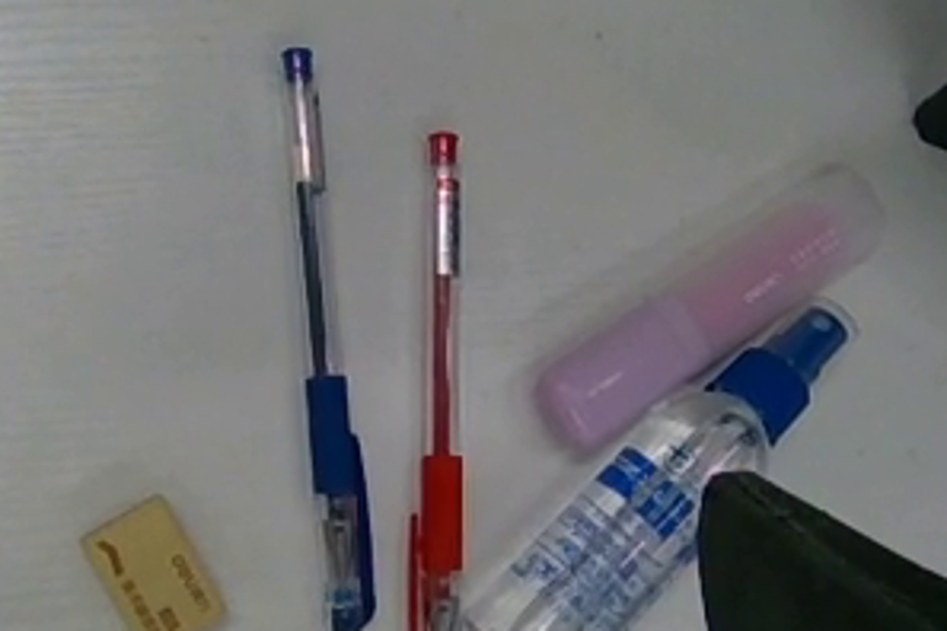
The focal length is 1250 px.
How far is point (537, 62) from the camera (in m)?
0.335
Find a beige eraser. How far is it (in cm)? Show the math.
Location: (141, 552)
Edges: (116, 601), (196, 555)
Size in pixels = √((196 - 116)² + (601 - 555)²) = 92 px
Actual size ≈ 2.1 cm
Depth = focal length · actual size / size in pixels = 1250 · 2.1 / 92 = 28.5 cm
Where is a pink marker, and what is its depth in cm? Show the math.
Location: (824, 224)
Edges: (687, 275), (739, 348)
Size in pixels = √((739 - 687)² + (348 - 275)²) = 90 px
Actual size ≈ 2.4 cm
Depth = focal length · actual size / size in pixels = 1250 · 2.4 / 90 = 33.3 cm
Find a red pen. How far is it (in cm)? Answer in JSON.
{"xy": [441, 517], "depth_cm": 31.0}
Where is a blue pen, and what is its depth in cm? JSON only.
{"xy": [333, 447], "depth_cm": 30.4}
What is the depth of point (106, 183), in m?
0.304
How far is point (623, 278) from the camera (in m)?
0.336
